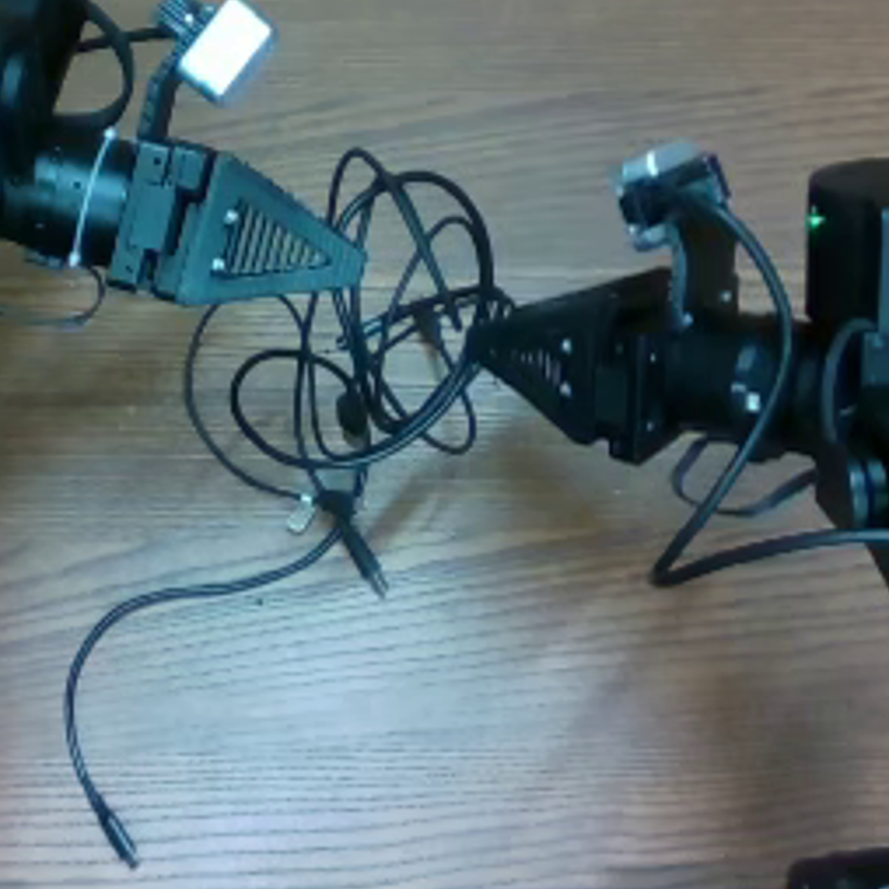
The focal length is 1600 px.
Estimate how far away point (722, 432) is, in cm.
69.4
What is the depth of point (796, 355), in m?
0.67
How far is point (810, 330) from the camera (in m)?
0.69
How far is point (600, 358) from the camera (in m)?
0.70
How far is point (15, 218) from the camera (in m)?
0.68
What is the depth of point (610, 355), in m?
0.70
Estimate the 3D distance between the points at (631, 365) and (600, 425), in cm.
4.9
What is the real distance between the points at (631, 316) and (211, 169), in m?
0.20
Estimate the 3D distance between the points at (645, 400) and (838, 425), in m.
0.10
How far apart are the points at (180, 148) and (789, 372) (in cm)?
27.1
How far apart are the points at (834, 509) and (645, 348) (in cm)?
11.1
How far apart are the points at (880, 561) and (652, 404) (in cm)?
12.7
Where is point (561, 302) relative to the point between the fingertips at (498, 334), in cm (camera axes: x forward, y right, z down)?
-0.8, 2.9, -1.5
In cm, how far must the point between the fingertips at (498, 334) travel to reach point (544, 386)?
4.7
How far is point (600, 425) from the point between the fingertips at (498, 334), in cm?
8.1
